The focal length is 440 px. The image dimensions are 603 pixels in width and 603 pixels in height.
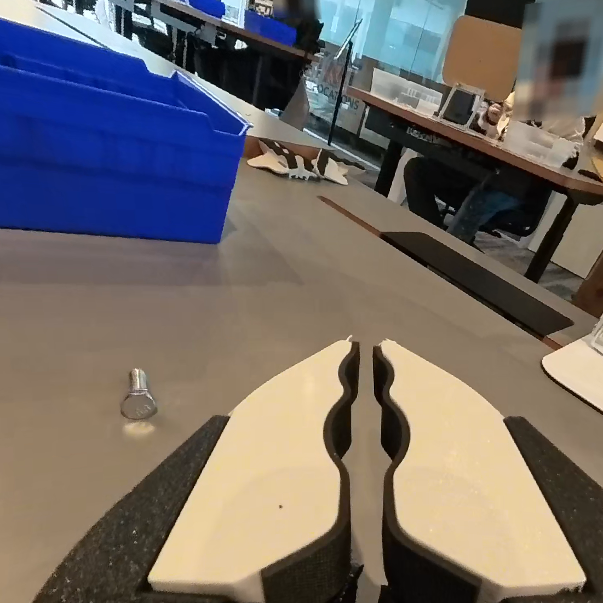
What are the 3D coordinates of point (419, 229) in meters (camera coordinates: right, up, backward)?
(0.181, 0.099, -0.662)

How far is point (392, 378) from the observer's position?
10.2 cm

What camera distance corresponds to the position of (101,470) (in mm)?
189

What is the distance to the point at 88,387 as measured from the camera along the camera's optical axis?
23.2cm

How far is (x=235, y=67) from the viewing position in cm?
351.7

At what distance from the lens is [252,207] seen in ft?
1.789

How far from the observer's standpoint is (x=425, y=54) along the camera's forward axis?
15.405 ft

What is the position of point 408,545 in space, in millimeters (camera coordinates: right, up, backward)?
(17, -38, -60)

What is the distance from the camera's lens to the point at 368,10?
5104 millimetres

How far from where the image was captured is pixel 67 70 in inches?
19.24

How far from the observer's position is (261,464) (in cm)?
8.0

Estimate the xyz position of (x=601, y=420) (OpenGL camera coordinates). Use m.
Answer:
(0.240, -0.094, -0.308)
